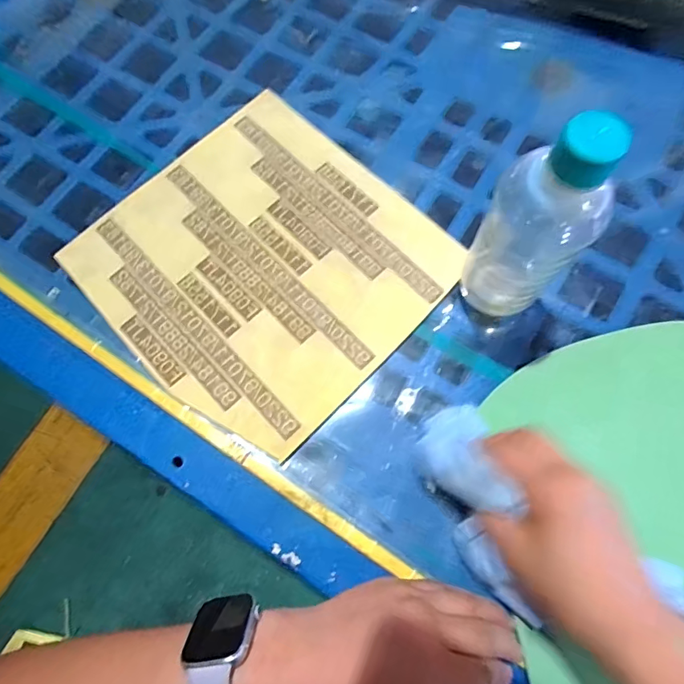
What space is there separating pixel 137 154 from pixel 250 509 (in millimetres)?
346

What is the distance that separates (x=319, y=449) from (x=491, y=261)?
0.206 metres

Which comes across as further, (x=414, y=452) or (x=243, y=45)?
(x=243, y=45)

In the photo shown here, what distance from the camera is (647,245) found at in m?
0.384

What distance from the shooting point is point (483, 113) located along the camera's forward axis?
0.430 m

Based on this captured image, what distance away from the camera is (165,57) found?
0.464 m

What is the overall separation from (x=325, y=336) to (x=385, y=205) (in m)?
0.130

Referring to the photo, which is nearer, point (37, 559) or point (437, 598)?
point (437, 598)

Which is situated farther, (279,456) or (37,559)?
(37,559)

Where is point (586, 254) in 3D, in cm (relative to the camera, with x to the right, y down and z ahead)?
(20.4, -7.3, 37.8)

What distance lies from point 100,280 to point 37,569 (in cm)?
46.5

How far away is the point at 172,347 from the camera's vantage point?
0.365m

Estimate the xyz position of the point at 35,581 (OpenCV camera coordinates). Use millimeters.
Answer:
(-402, 313, 593)

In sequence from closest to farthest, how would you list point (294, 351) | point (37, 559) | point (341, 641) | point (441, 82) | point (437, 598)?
point (341, 641) < point (437, 598) < point (294, 351) < point (441, 82) < point (37, 559)

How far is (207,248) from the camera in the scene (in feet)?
1.287

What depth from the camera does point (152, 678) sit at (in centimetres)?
23.8

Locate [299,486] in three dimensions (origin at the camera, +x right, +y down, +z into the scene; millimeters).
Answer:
(-31, 106, 333)

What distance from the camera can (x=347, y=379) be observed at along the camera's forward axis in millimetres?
354

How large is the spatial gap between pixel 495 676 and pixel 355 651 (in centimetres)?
9.0

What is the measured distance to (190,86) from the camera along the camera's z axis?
452mm

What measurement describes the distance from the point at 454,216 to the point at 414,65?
0.169 m

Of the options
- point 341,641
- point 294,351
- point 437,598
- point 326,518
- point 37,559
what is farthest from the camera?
point 37,559

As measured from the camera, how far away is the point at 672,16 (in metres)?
0.414
